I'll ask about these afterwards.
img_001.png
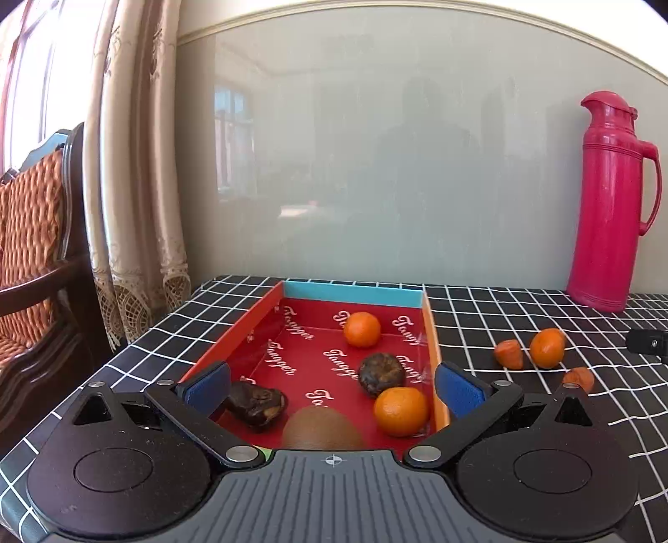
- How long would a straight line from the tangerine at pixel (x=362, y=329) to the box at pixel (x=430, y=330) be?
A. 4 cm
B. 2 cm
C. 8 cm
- C. 8 cm
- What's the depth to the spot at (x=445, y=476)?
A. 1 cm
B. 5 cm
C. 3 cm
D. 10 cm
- B. 5 cm
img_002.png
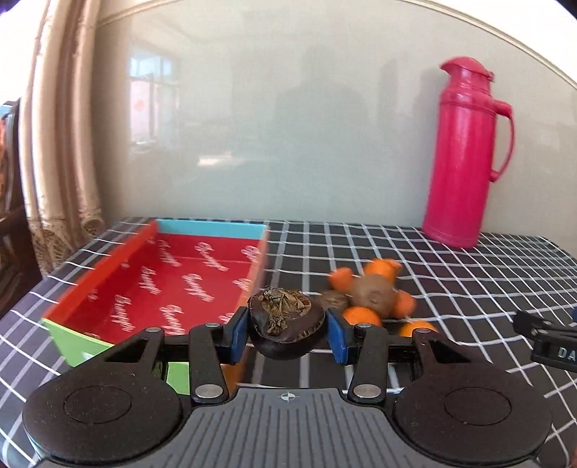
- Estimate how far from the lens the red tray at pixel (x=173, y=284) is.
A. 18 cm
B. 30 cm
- B. 30 cm
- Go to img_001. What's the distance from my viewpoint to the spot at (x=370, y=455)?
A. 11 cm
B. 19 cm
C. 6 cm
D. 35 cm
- C. 6 cm
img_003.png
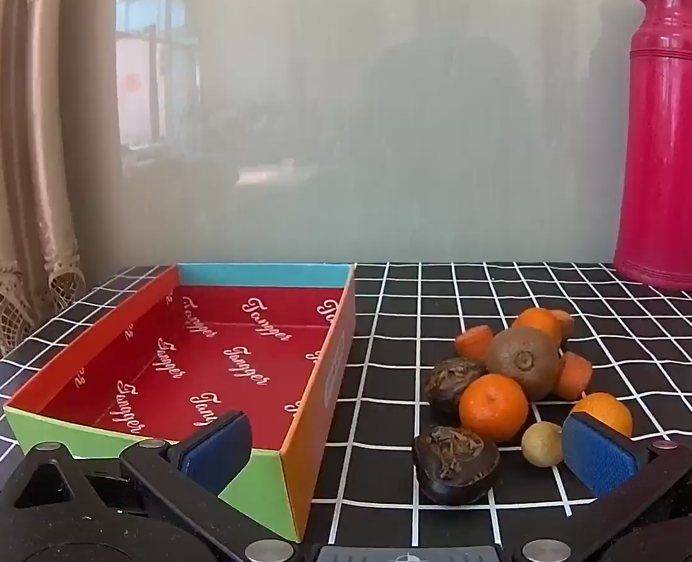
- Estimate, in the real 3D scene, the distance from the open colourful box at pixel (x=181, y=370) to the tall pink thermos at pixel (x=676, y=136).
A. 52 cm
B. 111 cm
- A. 52 cm
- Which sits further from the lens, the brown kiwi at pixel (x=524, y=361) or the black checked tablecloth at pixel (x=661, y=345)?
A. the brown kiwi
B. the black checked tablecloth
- B. the black checked tablecloth
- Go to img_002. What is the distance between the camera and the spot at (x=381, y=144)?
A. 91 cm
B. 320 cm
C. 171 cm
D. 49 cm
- D. 49 cm
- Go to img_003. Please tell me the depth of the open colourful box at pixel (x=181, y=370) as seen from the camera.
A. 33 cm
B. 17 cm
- A. 33 cm
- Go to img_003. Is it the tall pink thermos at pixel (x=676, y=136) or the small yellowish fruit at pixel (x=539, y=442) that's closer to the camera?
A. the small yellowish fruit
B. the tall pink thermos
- A. the small yellowish fruit
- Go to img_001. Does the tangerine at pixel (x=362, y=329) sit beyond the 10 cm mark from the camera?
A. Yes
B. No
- A. Yes
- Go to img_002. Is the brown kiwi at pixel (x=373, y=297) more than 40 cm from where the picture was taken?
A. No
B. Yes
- A. No
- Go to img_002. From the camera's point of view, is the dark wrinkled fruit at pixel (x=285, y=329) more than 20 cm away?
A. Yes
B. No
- B. No
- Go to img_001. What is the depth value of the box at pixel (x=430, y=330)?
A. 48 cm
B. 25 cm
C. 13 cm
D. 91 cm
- B. 25 cm
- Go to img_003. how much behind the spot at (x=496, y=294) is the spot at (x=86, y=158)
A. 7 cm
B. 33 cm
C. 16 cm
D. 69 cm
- C. 16 cm
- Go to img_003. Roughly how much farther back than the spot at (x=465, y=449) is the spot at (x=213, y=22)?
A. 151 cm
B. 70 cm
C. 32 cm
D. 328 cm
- C. 32 cm
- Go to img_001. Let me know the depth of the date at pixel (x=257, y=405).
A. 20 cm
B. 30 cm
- A. 20 cm
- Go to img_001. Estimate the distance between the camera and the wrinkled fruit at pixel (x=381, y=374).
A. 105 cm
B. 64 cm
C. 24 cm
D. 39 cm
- C. 24 cm
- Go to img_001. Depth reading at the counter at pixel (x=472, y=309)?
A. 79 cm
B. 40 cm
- B. 40 cm
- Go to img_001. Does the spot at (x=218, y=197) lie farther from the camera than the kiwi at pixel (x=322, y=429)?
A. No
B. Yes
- B. Yes
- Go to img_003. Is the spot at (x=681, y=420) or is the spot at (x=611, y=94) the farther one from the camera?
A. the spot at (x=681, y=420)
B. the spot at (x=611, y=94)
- B. the spot at (x=611, y=94)
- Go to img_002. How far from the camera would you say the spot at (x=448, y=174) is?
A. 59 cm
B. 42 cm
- B. 42 cm
